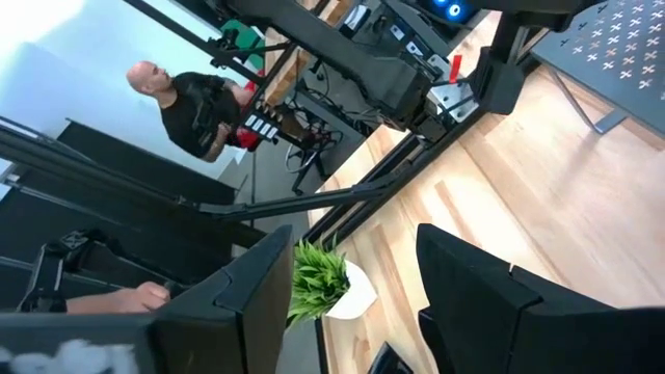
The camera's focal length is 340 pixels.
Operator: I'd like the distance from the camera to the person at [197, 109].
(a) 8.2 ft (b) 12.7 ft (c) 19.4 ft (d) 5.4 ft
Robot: (d)
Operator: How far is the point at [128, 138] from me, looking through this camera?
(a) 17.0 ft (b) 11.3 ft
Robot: (b)
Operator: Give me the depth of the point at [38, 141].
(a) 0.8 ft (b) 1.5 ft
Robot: (b)
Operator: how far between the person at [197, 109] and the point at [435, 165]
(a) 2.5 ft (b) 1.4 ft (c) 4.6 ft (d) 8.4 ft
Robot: (c)
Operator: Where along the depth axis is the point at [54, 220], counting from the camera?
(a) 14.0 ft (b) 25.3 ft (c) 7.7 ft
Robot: (c)
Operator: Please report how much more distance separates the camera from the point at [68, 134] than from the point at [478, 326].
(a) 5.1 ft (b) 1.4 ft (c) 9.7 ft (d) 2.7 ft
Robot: (c)
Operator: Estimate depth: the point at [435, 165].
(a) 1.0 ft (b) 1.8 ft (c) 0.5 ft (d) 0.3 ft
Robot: (b)
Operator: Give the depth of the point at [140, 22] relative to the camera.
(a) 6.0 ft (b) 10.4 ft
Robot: (b)
